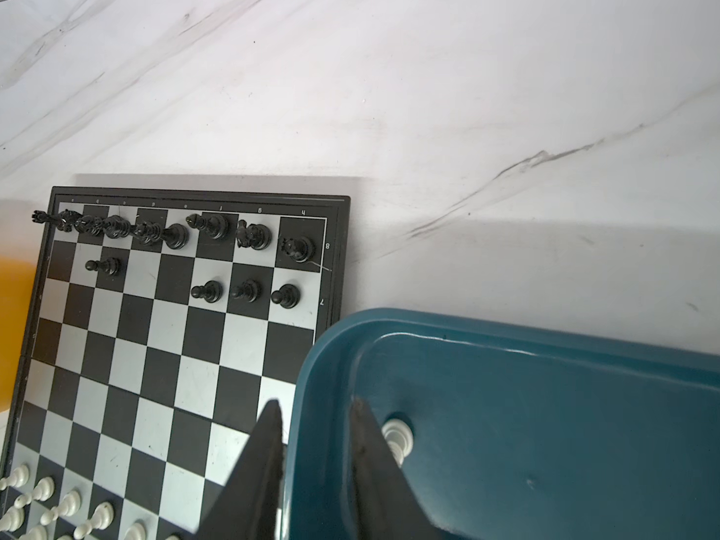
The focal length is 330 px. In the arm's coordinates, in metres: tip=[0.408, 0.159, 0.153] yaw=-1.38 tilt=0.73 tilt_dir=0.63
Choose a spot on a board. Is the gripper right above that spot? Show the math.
Board: at (153, 371)
Going straight down, the gripper lands at: (381, 348)
Gap right in the picture ≈ -0.179 m
Gap up in the picture ≈ -0.023 m
Picture right, in the arm's axes = (cos(yaw), sin(yaw)) = (cos(-1.38), sin(-1.38)) = (0.190, -0.982)
Picture up, in the arm's axes = (-sin(yaw), cos(yaw)) = (0.982, 0.190)
Move = gap right × picture right + gap up × picture up = -0.179 × (0.190, -0.982) + (-0.023) × (0.982, 0.190) = (-0.057, 0.171) m
Target = tip + move = (0.408, 0.159) + (-0.057, 0.171) = (0.351, 0.330) m
Length of the move = √((-0.057)² + 0.171²) = 0.180 m
Lined up (within 0.02 m)? 0.180 ≥ 0.02, so no
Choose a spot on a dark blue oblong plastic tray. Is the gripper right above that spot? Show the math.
Dark blue oblong plastic tray: at (584, 438)
Going straight down, the gripper lands at: (381, 348)
Gap right in the picture ≈ 0.107 m
Gap up in the picture ≈ -0.039 m
Picture right, in the arm's axes = (cos(yaw), sin(yaw)) = (cos(-1.38), sin(-1.38)) = (0.190, -0.982)
Picture up, in the arm's axes = (-sin(yaw), cos(yaw)) = (0.982, 0.190)
Move = gap right × picture right + gap up × picture up = 0.107 × (0.190, -0.982) + (-0.039) × (0.982, 0.190) = (-0.018, -0.112) m
Target = tip + move = (0.408, 0.159) + (-0.018, -0.112) = (0.390, 0.047) m
Length of the move = √((-0.018)² + (-0.112)²) = 0.113 m
Lined up (within 0.02 m)? 0.113 ≥ 0.02, so no
